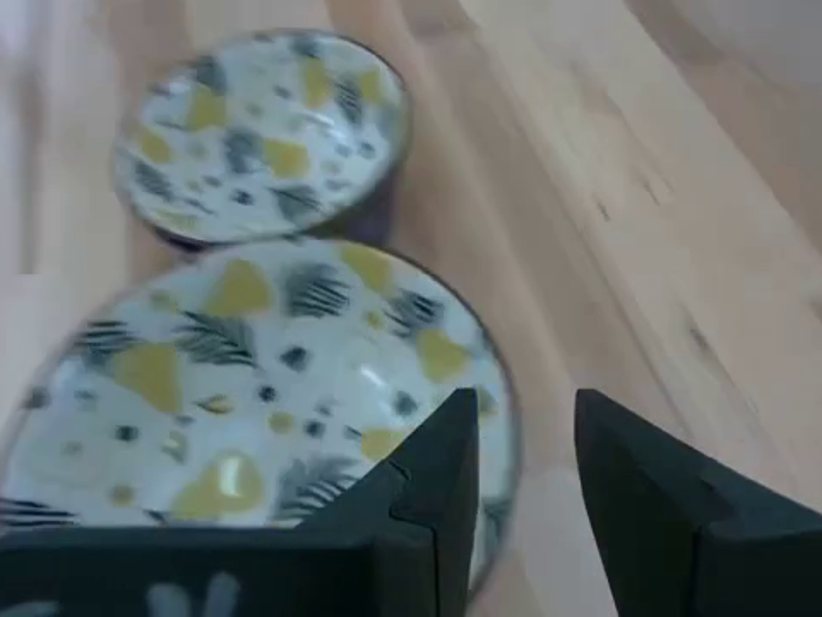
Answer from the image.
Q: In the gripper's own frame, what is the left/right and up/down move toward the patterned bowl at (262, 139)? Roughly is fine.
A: 116 millimetres to the left; 39 millimetres up
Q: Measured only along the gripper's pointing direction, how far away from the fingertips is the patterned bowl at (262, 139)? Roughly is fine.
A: ~193 millimetres
